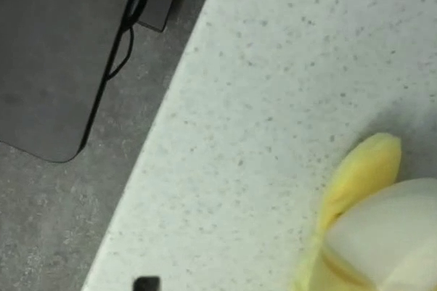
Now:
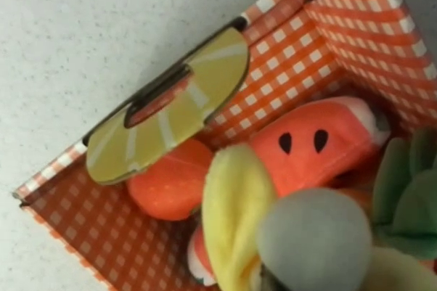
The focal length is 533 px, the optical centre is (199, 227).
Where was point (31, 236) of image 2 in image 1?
out of view
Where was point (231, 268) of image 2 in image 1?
moved
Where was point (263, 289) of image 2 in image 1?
on the gripper
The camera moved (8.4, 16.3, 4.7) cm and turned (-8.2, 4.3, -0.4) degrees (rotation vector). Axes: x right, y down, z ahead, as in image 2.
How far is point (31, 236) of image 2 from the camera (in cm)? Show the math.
In image 1: out of view, so can't triangulate
Depth by eye ≈ 38.2 cm
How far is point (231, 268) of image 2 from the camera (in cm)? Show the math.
In image 1: it moved, so can't triangulate
Depth by eye ≈ 17.8 cm
